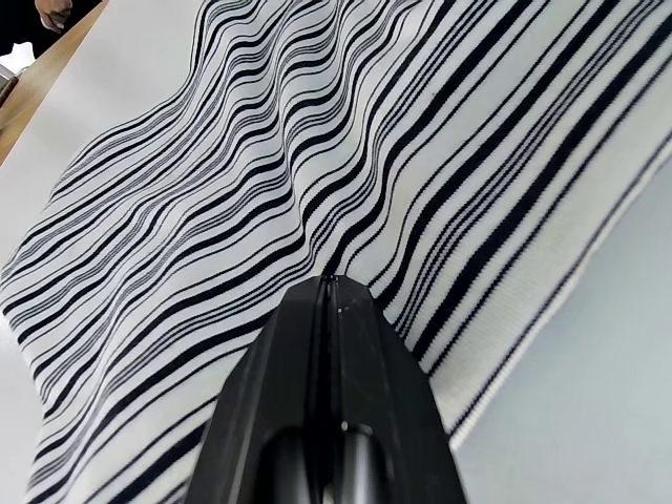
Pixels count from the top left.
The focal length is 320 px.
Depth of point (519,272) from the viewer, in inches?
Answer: 3.1 in
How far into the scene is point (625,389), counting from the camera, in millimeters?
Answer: 84 mm
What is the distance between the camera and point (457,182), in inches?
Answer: 3.6 in
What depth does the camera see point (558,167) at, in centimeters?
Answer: 8.4 cm
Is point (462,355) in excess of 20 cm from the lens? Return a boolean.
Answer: false
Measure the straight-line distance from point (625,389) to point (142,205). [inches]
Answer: 8.8 in
